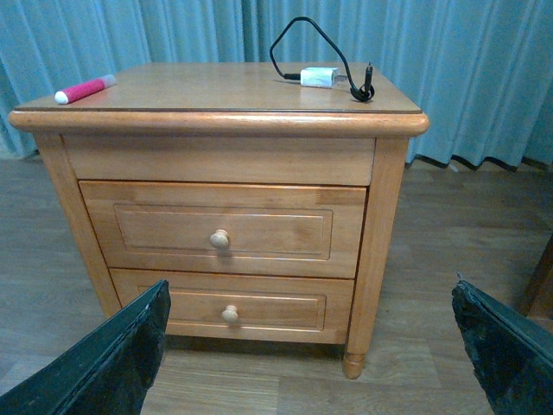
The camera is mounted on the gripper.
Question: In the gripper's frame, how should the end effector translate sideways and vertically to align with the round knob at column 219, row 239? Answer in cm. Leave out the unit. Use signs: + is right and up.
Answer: (-8.3, -18.6)

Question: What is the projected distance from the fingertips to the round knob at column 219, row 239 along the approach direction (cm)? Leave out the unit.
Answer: 29.5

